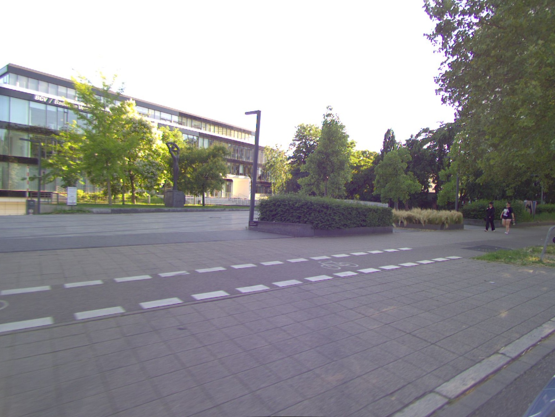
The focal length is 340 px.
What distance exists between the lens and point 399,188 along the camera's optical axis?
94.0 ft

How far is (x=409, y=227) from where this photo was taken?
1743cm

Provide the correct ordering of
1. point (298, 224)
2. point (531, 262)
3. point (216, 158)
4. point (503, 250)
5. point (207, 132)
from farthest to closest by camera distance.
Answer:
point (207, 132), point (216, 158), point (298, 224), point (503, 250), point (531, 262)

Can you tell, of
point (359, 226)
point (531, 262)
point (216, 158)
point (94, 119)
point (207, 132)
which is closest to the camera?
point (531, 262)

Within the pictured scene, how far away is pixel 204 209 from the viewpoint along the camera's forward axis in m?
26.2

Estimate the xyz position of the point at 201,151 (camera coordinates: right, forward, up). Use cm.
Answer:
(-644, 2927, 461)

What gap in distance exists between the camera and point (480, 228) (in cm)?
1847

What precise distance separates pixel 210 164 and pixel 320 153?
1107 cm

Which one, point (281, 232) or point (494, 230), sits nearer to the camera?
point (281, 232)

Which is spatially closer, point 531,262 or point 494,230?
point 531,262

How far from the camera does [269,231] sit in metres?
12.5

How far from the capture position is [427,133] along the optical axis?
186 ft

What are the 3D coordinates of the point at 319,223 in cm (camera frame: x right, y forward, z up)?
(153, 1234, -53)

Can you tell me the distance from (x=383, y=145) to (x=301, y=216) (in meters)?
44.2

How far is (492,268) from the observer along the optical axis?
24.1ft

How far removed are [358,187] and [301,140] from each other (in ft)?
41.2

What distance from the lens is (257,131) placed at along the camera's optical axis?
45.2ft

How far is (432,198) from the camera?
48.7 m

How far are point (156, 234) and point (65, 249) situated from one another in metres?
3.20

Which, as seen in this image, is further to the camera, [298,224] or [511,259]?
[298,224]

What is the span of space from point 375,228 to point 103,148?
1663 cm

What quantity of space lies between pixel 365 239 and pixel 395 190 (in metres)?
18.5

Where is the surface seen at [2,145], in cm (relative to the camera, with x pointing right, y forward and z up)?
(-3221, 4143, 716)
